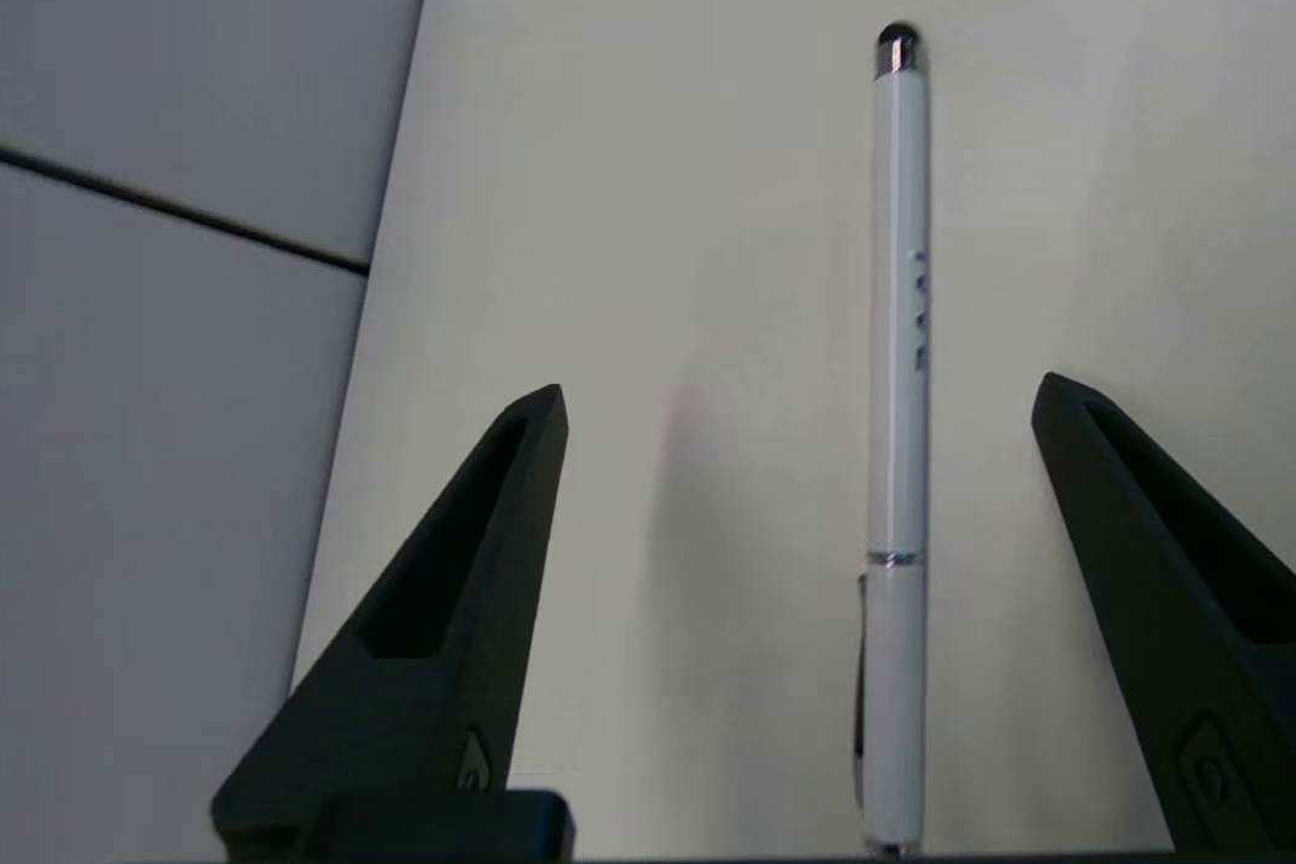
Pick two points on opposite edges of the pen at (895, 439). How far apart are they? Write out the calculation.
Physical size ≈ 1.0 cm
Edge pixels: (868, 439), (927, 439)
Size in the image = 927 − 868 = 59 px
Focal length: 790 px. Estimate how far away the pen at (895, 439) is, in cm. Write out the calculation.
Distance from the camera = focal length × physical size ÷ size in the image = 790 × 1.0 ÷ 59 = 13.4 cm
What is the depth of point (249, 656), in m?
0.191
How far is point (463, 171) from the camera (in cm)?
18.5
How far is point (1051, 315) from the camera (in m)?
0.128
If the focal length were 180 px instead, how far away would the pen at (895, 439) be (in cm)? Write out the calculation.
Distance from the camera = focal length × physical size ÷ size in the image = 180 × 1.0 ÷ 59 = 3.1 cm
